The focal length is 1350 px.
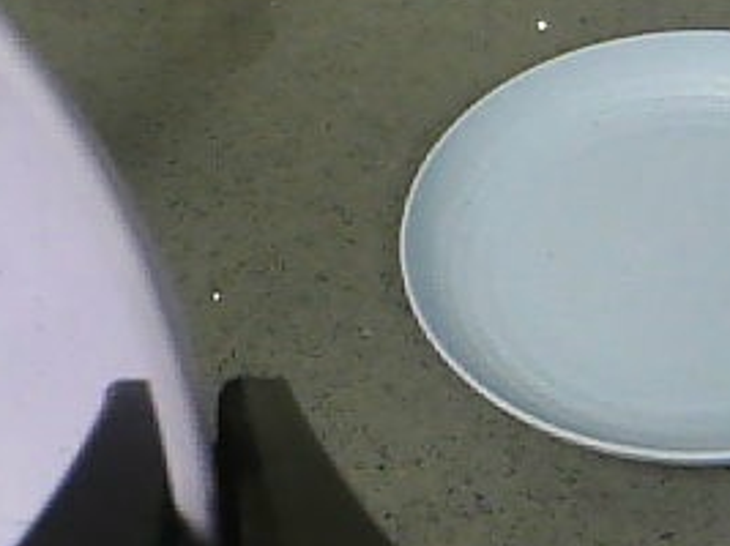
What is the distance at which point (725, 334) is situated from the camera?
0.555 meters

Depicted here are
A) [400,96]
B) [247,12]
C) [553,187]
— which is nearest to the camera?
[553,187]

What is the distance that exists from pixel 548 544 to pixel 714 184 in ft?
0.592

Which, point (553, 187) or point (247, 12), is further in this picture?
point (247, 12)

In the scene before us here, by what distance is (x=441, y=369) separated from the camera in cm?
58.1

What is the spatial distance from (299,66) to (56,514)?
2.120 ft

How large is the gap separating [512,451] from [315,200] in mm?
171

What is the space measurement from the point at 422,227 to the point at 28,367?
1.478 feet

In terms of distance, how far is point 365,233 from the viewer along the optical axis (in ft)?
2.095

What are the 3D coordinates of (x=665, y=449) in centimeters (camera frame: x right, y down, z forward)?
(10.5, 6.1, 50.4)

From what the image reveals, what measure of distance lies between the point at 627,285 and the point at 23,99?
476 mm

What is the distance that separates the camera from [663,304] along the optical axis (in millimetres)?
570

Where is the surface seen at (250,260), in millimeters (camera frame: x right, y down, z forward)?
(-54, -6, 643)

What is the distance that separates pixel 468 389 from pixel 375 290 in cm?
6.9

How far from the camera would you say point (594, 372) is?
55.6cm

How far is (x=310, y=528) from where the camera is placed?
92 mm

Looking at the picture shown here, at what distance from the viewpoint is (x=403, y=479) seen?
21.67 inches

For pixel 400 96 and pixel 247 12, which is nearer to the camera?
pixel 400 96

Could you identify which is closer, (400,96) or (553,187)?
(553,187)

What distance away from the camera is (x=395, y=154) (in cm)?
66.8

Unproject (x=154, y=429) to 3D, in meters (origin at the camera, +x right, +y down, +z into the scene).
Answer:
(-0.016, 0.012, 0.104)

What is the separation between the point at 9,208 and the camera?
14.6 centimetres

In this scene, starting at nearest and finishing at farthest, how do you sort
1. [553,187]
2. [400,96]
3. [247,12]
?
[553,187]
[400,96]
[247,12]
